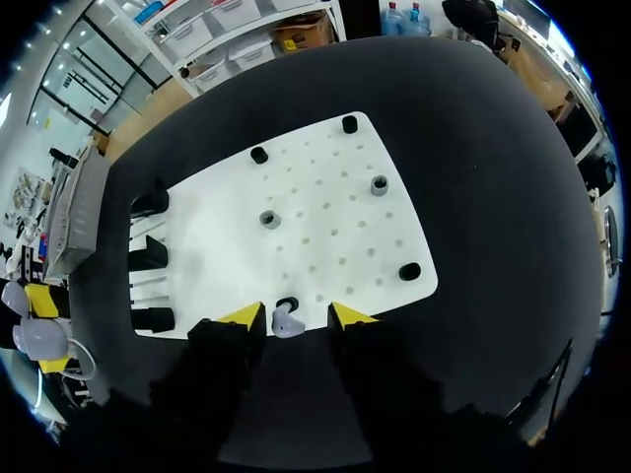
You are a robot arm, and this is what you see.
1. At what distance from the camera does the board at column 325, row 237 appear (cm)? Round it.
About 14 centimetres.
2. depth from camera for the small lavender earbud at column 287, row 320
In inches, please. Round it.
About 4 inches from the camera.
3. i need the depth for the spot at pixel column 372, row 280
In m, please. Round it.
Approximately 0.12 metres.
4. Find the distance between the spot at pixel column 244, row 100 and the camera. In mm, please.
Its depth is about 213 millimetres.
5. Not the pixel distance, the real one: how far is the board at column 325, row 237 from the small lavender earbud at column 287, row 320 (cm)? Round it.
Best guess: 6 centimetres.
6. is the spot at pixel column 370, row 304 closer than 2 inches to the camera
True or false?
false
